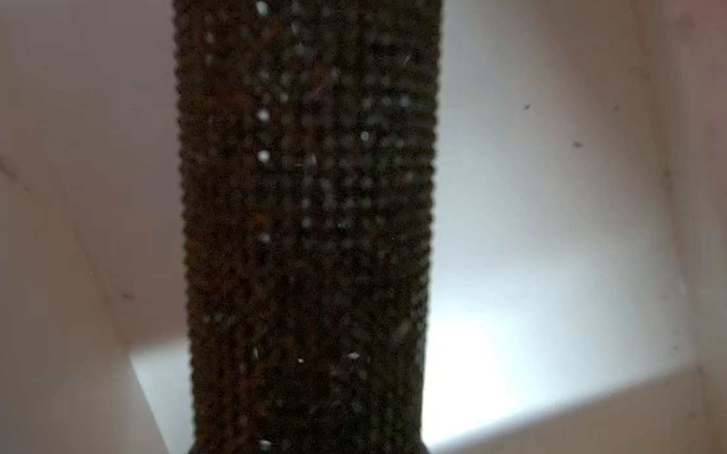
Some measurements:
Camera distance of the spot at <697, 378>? Its depth is about 14.6 cm.
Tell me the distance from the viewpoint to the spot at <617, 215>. Maybe 13.3 cm.
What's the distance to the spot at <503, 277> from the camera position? The spot at <503, 277> sits about 13.3 cm away.
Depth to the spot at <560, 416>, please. Close to 14.7 cm.
